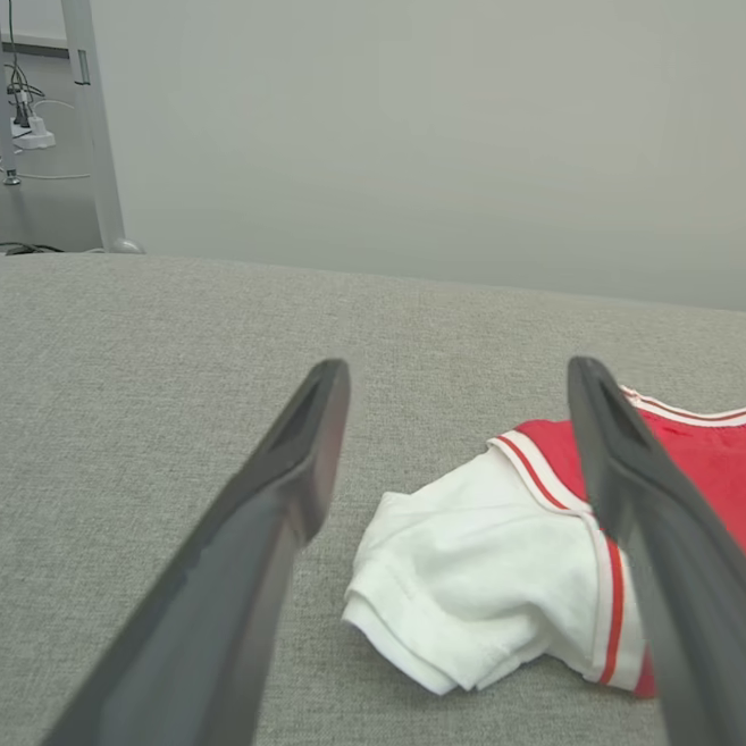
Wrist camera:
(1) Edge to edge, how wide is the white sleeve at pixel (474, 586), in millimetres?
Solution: 83 millimetres.
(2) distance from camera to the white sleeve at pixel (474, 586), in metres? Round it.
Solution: 0.19 metres.
